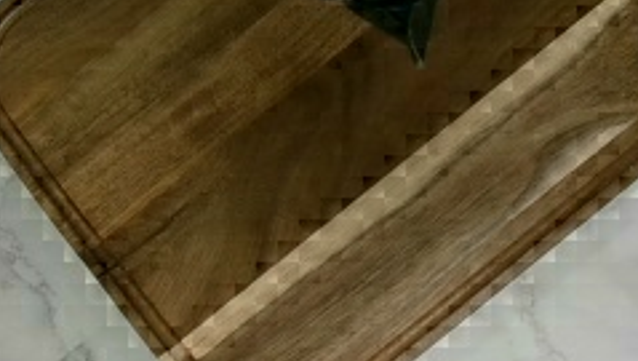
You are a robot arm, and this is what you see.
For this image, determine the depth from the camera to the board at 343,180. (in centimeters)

46.2 cm

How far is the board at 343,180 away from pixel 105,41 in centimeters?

16.0 cm

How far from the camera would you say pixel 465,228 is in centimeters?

45.1 cm

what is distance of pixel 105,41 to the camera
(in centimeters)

49.0 cm

